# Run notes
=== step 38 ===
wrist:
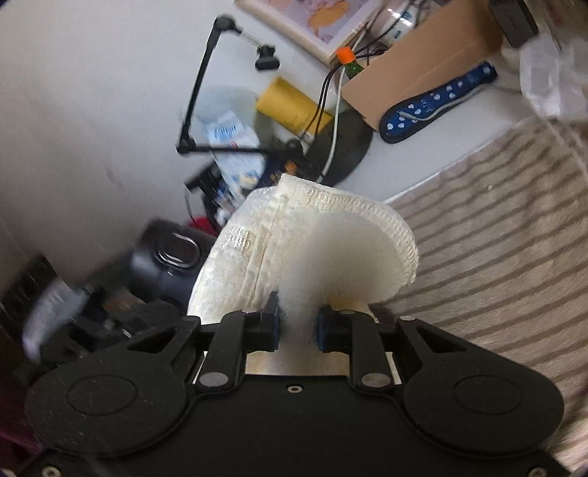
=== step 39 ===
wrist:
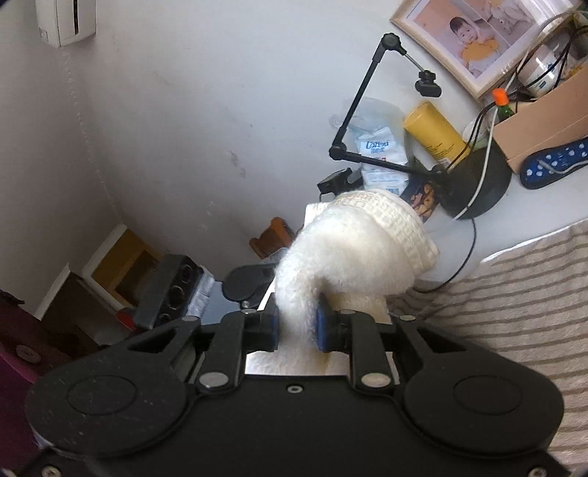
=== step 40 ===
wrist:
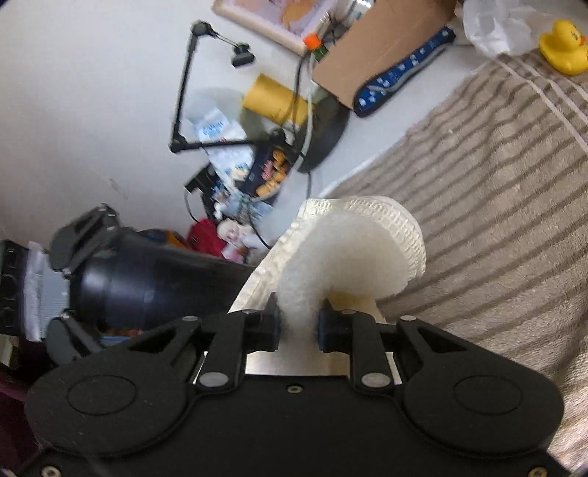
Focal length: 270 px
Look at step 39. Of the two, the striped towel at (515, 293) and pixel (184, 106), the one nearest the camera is the striped towel at (515, 293).
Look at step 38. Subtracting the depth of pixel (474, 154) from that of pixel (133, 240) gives 910 mm.
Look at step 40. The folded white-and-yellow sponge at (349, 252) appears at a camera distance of 112 mm.
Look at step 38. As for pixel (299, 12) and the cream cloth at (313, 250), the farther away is pixel (299, 12).
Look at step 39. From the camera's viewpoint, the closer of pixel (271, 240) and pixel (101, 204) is pixel (271, 240).
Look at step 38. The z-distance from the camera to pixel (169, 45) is 443 mm.
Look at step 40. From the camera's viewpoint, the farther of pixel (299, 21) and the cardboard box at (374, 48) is pixel (299, 21).
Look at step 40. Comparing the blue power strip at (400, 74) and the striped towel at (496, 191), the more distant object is the blue power strip.
